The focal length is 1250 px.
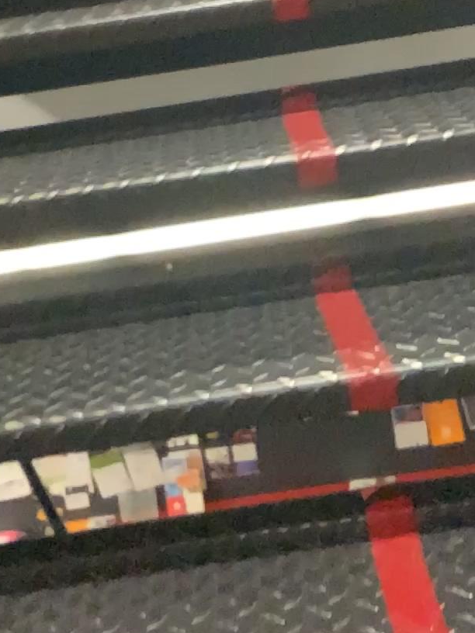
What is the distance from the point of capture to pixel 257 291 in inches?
60.3

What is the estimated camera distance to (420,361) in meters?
1.28

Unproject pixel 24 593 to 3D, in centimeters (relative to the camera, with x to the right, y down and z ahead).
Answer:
(-22, 28, 128)

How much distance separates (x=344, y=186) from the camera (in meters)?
1.55

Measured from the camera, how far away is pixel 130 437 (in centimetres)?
129

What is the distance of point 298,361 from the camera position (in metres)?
1.33

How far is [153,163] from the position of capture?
62.0 inches

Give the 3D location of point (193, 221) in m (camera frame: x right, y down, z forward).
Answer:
(-0.06, -0.12, 1.56)

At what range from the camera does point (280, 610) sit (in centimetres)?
118

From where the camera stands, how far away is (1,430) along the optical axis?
4.23 feet

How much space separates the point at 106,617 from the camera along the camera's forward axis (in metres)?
1.22
